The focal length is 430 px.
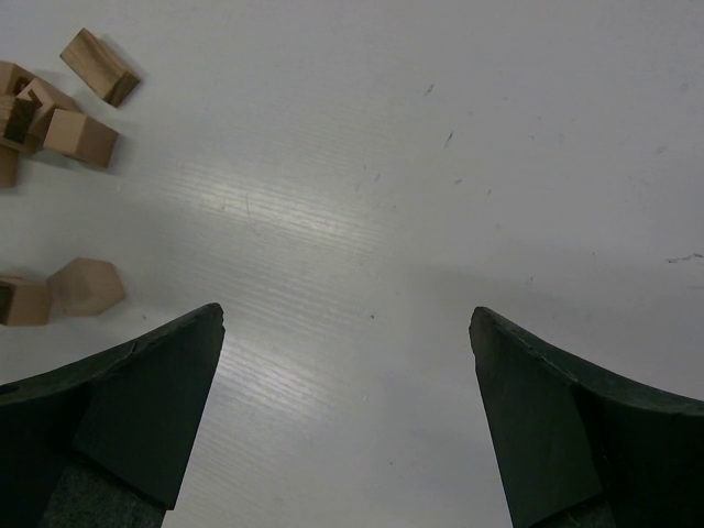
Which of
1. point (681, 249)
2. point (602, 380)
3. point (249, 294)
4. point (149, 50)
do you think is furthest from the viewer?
point (149, 50)

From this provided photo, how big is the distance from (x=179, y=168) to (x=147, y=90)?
0.071 m

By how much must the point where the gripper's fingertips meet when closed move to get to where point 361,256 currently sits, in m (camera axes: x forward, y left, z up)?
(0.125, -0.006, 0.021)

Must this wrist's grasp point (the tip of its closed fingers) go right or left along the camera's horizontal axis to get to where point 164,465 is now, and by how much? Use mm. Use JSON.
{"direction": "left", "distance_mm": 44}

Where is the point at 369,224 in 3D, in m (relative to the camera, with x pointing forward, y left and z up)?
(0.276, -0.005, 0.023)

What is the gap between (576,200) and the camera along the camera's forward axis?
0.252 meters

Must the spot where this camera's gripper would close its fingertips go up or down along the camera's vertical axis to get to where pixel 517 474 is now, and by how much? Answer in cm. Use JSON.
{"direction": "down", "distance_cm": 3.3}

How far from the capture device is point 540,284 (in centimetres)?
25.0

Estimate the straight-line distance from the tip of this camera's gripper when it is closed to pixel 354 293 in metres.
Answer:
0.123

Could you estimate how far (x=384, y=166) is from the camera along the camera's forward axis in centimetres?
27.9

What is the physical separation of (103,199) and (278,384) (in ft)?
0.634

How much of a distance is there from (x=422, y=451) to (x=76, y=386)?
0.703 feet

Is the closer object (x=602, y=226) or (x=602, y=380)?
(x=602, y=380)

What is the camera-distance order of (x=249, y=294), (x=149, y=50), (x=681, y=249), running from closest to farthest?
1. (x=681, y=249)
2. (x=249, y=294)
3. (x=149, y=50)

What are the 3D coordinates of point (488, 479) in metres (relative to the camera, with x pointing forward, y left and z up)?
(0.243, -0.072, -0.123)

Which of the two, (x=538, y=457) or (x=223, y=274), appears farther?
(x=223, y=274)

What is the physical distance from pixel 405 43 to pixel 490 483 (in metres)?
0.278

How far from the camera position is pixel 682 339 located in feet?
0.760

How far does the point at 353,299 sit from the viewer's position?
272 millimetres

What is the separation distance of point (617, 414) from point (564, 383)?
19 mm

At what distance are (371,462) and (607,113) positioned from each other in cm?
25.1

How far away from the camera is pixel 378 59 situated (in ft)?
0.948

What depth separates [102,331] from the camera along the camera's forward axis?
1.009 feet

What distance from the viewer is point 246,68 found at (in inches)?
12.19

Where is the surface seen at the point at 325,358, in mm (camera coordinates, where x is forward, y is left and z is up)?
(271, 22, -60)

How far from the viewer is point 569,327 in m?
0.244

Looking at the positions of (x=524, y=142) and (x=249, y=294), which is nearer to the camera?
(x=524, y=142)
